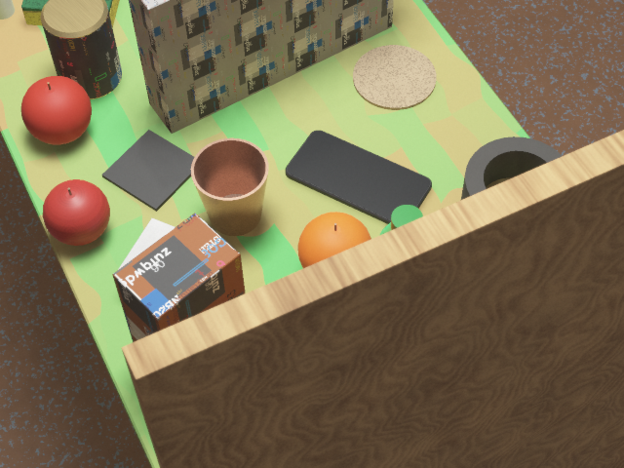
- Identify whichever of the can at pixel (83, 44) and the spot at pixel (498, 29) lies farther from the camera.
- The spot at pixel (498, 29)
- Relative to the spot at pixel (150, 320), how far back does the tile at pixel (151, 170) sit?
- 0.25 m
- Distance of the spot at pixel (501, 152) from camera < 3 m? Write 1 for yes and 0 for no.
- 1
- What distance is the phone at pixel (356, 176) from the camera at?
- 1.25 m
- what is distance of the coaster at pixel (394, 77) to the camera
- 1.34 m
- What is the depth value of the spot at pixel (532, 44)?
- 2.51 m
